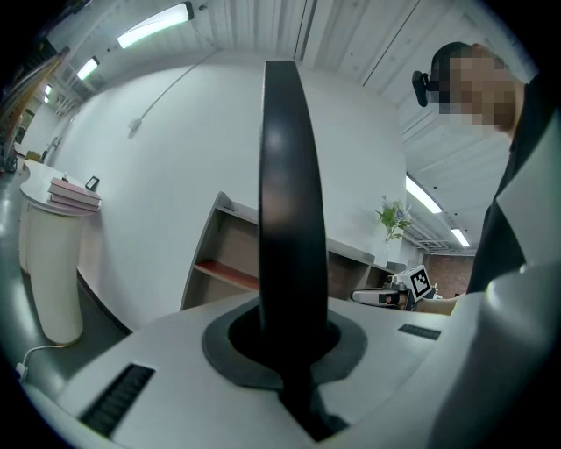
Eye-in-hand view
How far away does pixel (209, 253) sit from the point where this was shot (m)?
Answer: The depth is 0.500 metres.
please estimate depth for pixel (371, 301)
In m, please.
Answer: Somewhere near 0.235 metres.
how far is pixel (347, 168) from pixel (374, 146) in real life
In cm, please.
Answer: Approximately 34.6 centimetres.
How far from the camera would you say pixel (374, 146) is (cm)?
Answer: The camera is 70.0 centimetres from pixel (374, 146).
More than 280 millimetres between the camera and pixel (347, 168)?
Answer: yes
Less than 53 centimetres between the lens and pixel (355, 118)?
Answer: no
